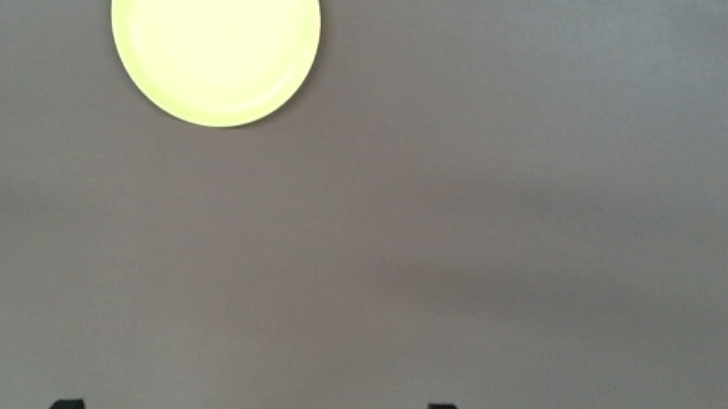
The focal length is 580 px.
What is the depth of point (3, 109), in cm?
55.5
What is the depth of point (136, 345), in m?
0.636
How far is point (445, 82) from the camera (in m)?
0.544
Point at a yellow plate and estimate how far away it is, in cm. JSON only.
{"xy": [215, 5], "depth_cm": 51.9}
